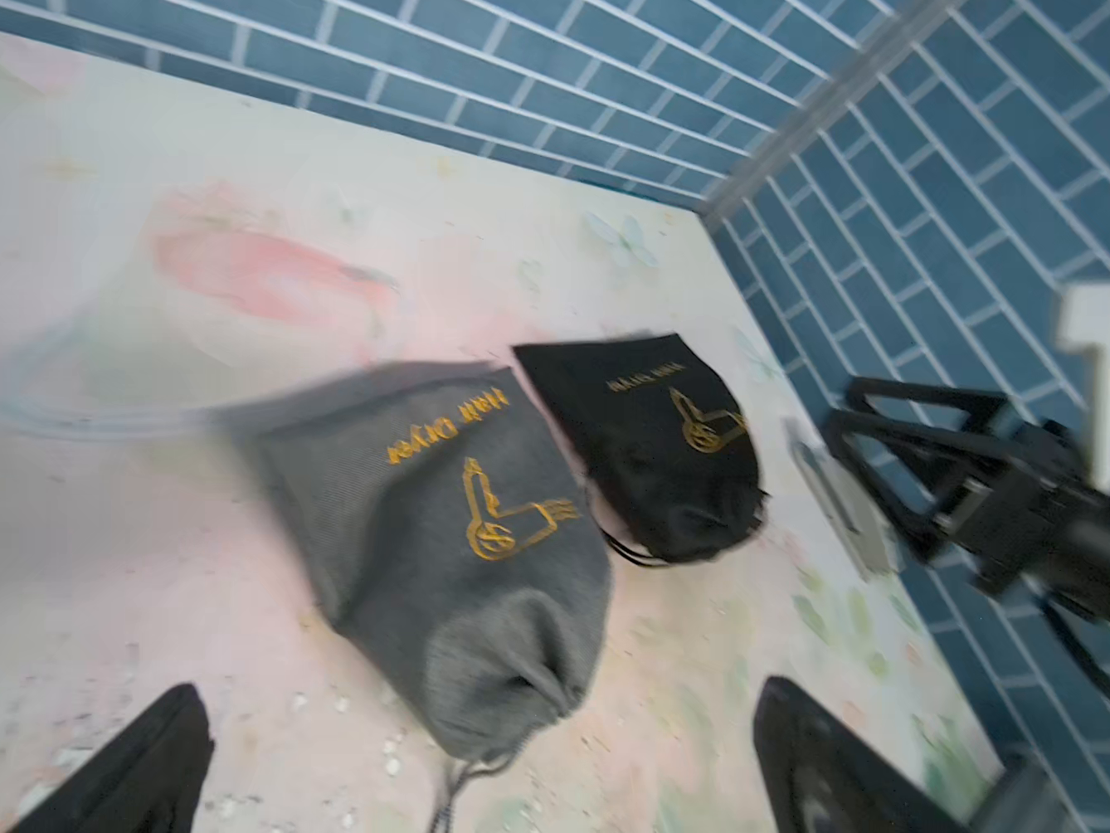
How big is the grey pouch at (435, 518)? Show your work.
Actual span ≈ 23.8 cm
Edge pixels: (357, 373), (547, 726)
Span in pixels = sqrt((547 - 357)^2 + (726 - 373)^2) = 401 px
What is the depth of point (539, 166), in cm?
69.6
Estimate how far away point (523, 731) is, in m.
0.280
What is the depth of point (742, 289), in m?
0.852
